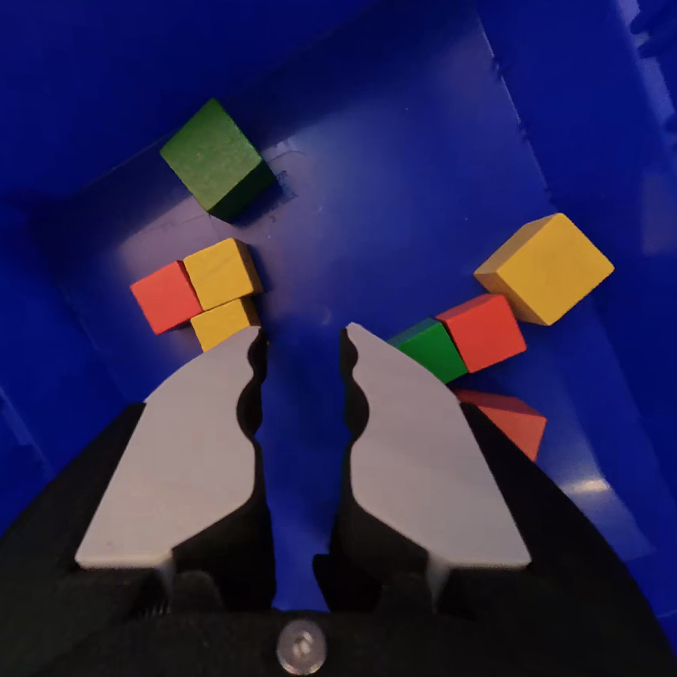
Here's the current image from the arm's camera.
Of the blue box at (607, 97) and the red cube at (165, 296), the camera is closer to the blue box.
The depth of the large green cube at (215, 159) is 0.131 m.
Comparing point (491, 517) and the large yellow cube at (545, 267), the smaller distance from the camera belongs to point (491, 517).
